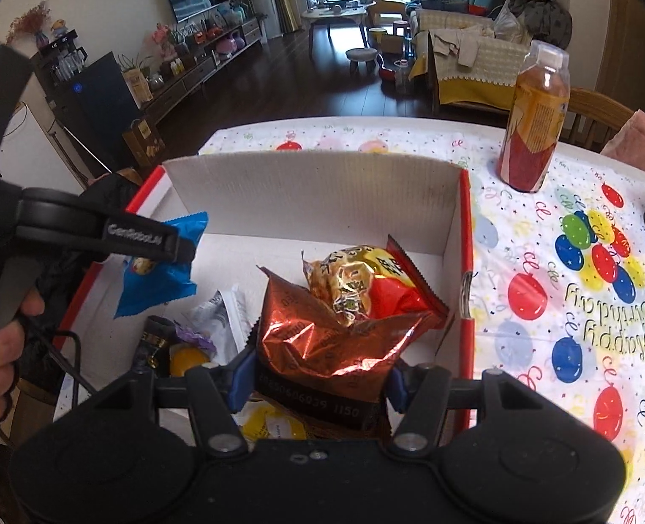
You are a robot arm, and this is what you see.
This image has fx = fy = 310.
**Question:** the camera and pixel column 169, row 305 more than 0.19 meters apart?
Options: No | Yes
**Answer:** Yes

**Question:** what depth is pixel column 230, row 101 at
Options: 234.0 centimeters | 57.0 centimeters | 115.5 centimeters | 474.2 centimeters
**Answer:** 234.0 centimeters

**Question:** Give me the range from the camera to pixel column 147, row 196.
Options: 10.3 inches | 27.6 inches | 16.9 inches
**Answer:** 10.3 inches

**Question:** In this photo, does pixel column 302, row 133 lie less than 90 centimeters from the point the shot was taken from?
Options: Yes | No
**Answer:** Yes

